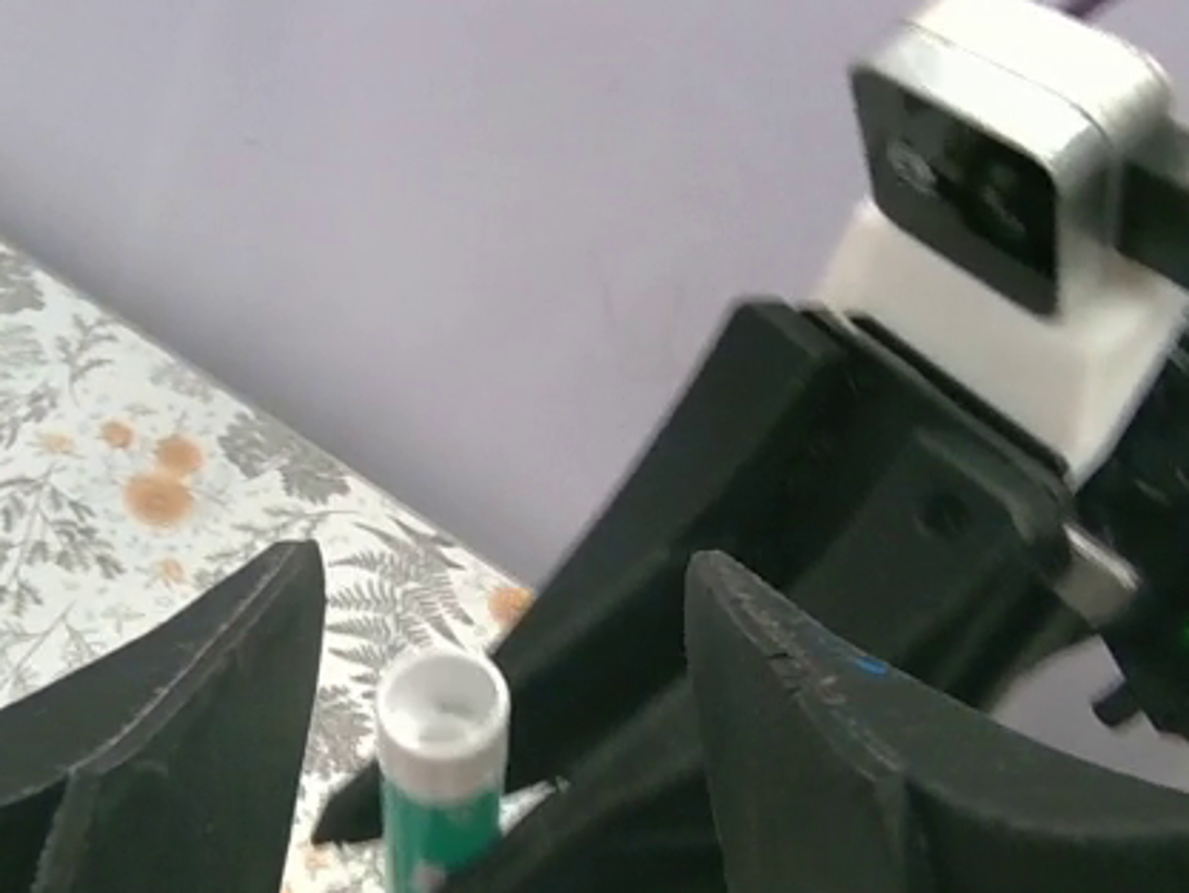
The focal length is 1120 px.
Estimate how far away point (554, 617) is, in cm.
19.7
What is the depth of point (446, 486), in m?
0.78
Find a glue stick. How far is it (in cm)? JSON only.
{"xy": [440, 700], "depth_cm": 16.2}
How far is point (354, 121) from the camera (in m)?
0.67
